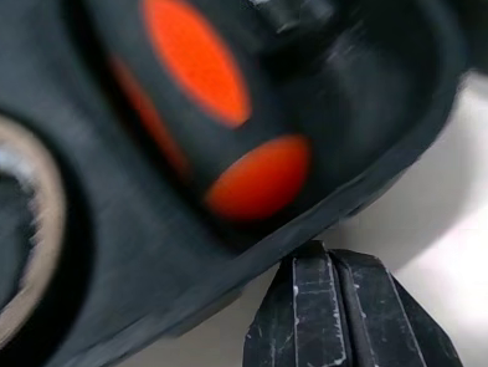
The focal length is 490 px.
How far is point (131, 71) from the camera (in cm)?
10.1
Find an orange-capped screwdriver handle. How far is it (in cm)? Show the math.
Location: (257, 181)
Edge pixels: (133, 106), (232, 42)
Span in pixels = √((232 - 133)² + (106 - 42)²) = 118 px
Physical span ≈ 2.5 cm
Depth = focal length × physical span / span in pixels = 490 × 2.5 / 118 = 10.4 cm
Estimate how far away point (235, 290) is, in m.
0.082
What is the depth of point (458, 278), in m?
0.107
